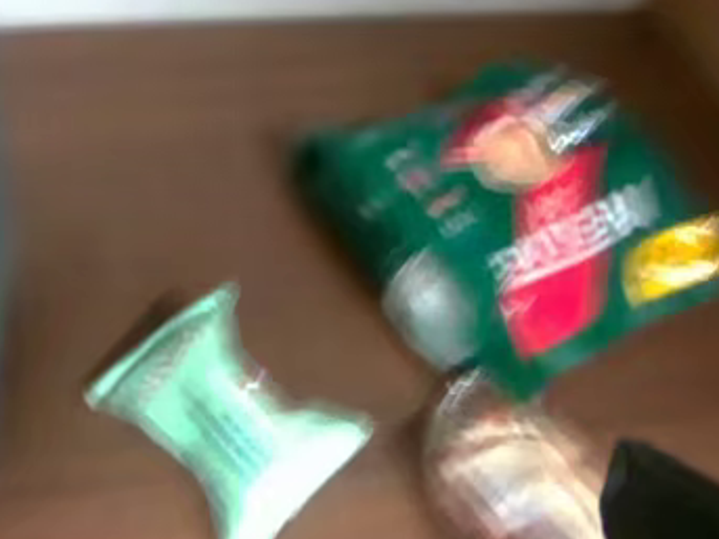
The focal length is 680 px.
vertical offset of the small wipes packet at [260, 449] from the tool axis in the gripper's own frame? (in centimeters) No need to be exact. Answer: It's 16 centimetres down in the gripper's frame.
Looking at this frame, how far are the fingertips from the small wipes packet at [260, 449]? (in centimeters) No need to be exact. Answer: Distance is 24 centimetres.
